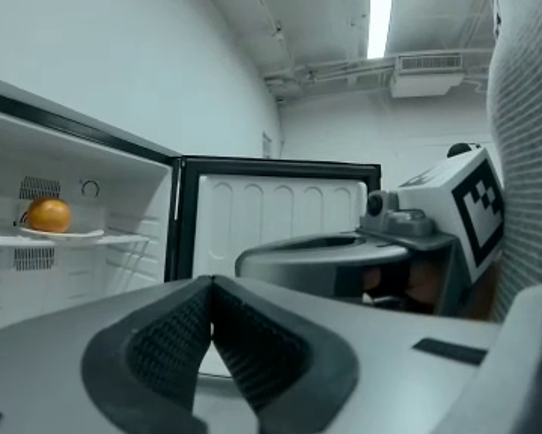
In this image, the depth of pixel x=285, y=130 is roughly 386.4 cm.
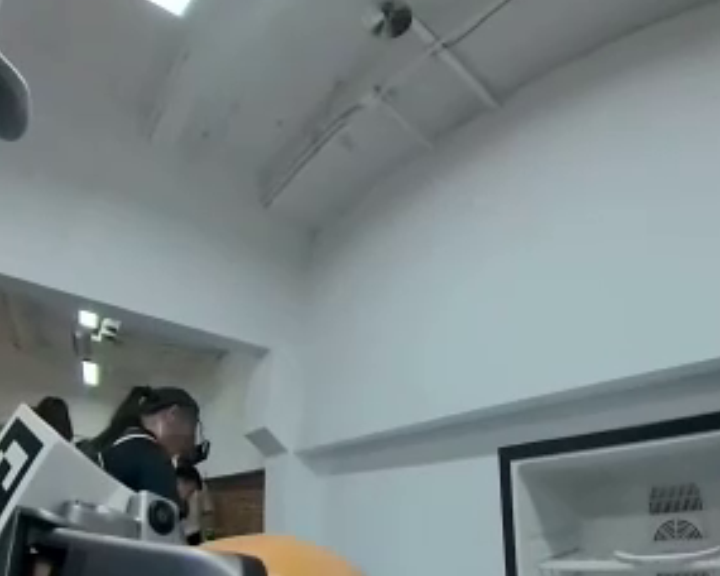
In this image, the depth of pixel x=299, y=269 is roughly 315.9 cm.
